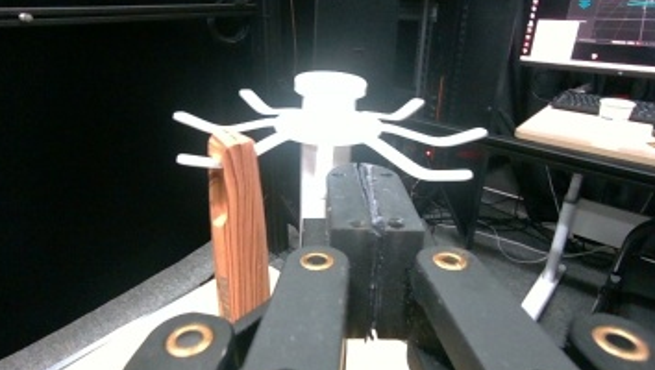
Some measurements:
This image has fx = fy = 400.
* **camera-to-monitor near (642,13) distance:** 119cm.
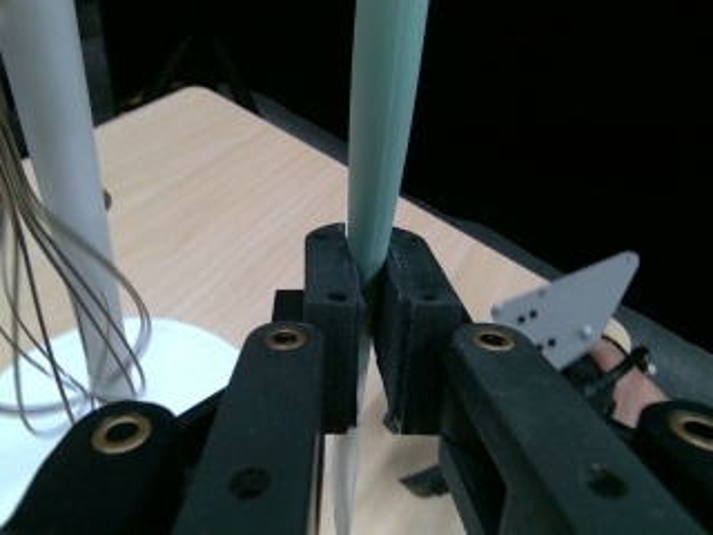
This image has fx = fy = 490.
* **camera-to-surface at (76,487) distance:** 5cm.
